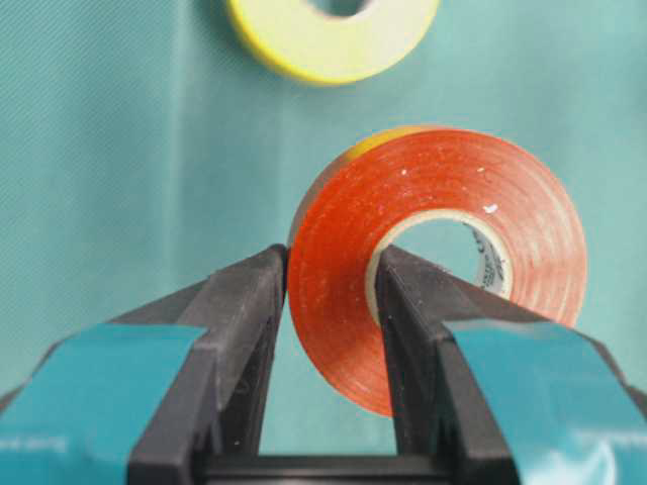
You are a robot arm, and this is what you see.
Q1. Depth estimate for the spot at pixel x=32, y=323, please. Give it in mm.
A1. 233 millimeters

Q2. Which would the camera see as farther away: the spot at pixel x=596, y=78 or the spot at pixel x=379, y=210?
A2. The spot at pixel x=596, y=78

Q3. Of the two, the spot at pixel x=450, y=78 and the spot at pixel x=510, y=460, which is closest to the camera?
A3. The spot at pixel x=510, y=460

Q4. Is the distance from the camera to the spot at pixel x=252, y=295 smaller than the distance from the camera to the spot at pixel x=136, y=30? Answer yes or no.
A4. Yes

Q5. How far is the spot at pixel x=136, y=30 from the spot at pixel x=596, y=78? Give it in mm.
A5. 189 millimeters

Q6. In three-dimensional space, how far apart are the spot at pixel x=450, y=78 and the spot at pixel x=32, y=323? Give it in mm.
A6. 186 millimeters

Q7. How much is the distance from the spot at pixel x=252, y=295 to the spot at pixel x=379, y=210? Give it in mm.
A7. 39 millimeters

